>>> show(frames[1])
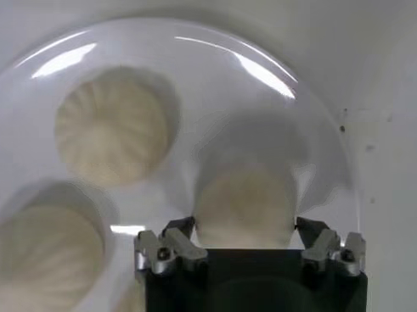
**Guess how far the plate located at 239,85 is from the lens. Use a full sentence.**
From the viewpoint of this photo, the plate located at 239,85 is 21.9 cm away.

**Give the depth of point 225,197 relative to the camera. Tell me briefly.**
Point 225,197 has a depth from the camera of 22.6 cm.

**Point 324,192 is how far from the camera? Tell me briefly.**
The image puts point 324,192 at a depth of 22.9 cm.

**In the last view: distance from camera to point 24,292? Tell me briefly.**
Point 24,292 appears at a camera distance of 20.3 cm.

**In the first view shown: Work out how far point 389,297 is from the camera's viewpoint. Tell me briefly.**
From the lens, point 389,297 is about 24.1 cm away.

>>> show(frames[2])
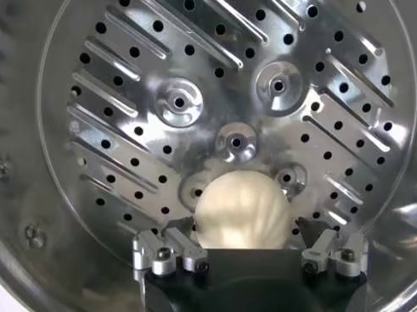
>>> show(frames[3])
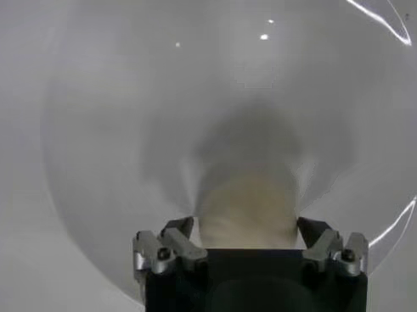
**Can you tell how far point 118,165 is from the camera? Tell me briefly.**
Point 118,165 appears at a camera distance of 24.0 cm.

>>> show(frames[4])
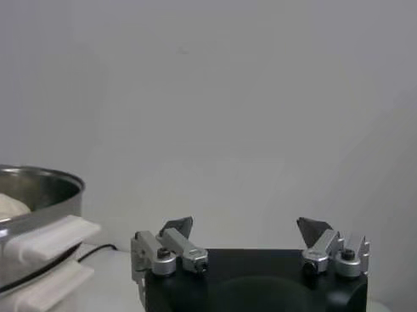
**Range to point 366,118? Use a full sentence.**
Seen from the camera, point 366,118 lies at a depth of 48.7 cm.

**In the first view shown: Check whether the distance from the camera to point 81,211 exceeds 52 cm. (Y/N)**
N

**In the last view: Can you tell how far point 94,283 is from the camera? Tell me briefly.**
Measured from the camera, point 94,283 is 54.3 cm away.

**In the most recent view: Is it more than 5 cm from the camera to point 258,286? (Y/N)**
Y

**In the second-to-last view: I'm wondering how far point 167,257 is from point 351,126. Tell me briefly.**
The Euclidean distance from point 351,126 to point 167,257 measures 19.2 cm.

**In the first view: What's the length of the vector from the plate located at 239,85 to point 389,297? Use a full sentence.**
The segment joining the plate located at 239,85 and point 389,297 has a length of 23.6 cm.

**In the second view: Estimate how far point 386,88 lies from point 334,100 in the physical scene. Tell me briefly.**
The estimated distance from point 386,88 to point 334,100 is 3.9 cm.

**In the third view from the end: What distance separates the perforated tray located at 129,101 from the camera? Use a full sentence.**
From where the picture was taken, the perforated tray located at 129,101 is about 20.4 cm away.

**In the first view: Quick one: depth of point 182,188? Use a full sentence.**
From the look of it, point 182,188 is 23.4 cm from the camera.

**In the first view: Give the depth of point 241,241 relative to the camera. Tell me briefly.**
The scene depth at point 241,241 is 21.5 cm.

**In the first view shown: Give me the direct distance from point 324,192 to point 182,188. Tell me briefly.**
The 3D distance between point 324,192 and point 182,188 comes to 12.1 cm.

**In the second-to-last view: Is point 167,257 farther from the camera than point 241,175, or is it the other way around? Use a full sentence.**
Looking at point 167,257 and point 241,175, the one further back is point 241,175.

